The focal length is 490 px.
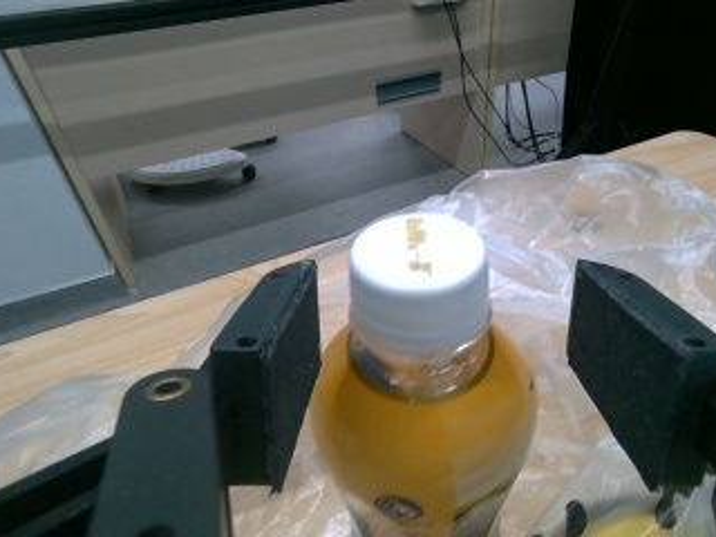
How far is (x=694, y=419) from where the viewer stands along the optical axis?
0.07 meters

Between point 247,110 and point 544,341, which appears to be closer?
point 544,341

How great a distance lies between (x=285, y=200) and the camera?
5.651 feet

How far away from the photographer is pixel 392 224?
0.348ft

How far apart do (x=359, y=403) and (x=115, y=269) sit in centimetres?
140.4

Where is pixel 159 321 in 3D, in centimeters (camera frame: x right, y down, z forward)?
(-13.7, 3.7, 34.8)

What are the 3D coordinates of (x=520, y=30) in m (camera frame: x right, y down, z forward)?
(0.500, -0.735, 1.457)

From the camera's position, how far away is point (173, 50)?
112.5 centimetres

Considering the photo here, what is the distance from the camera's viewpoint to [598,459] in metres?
0.15

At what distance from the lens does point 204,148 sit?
1.28 metres

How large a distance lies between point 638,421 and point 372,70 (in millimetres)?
1386

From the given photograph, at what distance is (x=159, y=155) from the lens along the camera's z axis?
1.25 meters

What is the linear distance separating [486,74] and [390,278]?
158.4cm

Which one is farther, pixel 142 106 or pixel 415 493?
pixel 142 106

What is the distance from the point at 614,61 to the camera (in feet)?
4.00

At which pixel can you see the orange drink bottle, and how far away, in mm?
[424, 430], 105 mm

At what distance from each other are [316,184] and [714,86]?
1.24m

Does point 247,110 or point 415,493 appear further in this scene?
point 247,110
